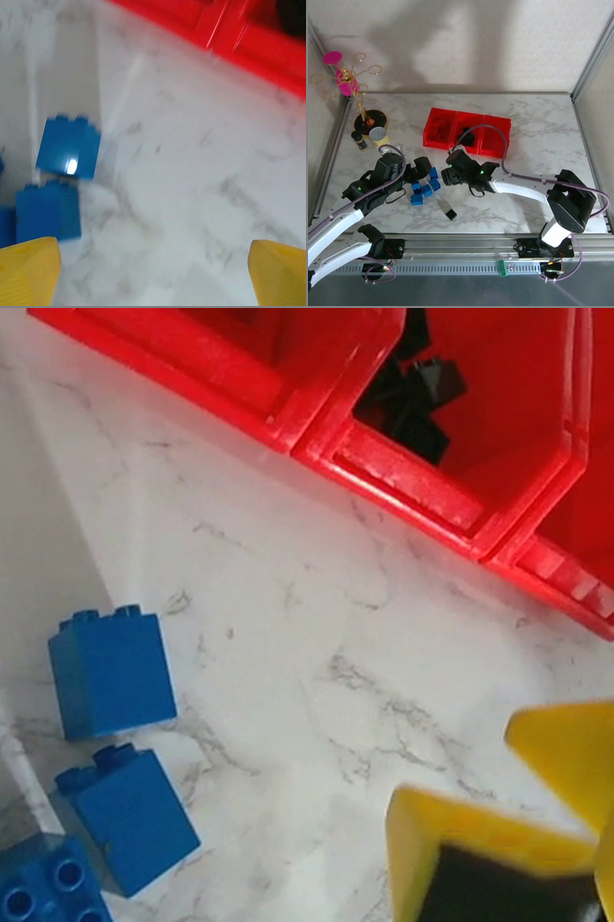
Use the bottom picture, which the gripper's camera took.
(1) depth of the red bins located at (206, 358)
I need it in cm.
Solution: roughly 27.4cm
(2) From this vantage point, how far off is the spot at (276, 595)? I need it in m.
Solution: roughly 0.321m
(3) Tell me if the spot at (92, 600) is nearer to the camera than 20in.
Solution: yes
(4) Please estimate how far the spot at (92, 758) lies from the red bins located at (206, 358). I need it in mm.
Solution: roughly 160mm
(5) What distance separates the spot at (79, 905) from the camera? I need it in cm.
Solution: roughly 20.4cm
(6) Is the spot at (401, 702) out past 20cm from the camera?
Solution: yes
